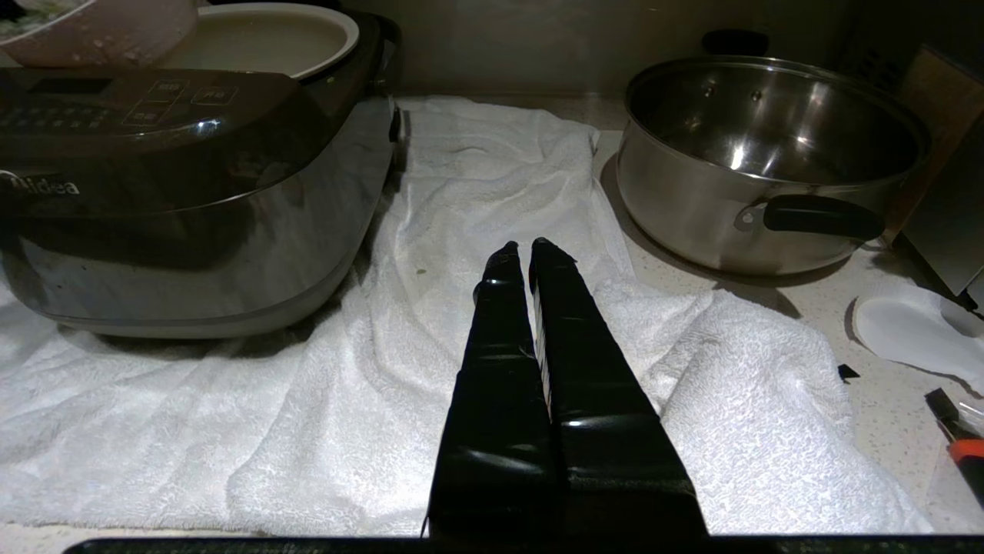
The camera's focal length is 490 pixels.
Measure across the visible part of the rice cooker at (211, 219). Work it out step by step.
Physical span ≈ 17.1 cm
Endpoints: (187, 69), (230, 336)
Span in pixels = √((230 − 187)² + (336 − 69)²) = 270 px
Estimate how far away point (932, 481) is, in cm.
32.4
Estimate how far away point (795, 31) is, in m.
0.580
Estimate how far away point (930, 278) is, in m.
0.446
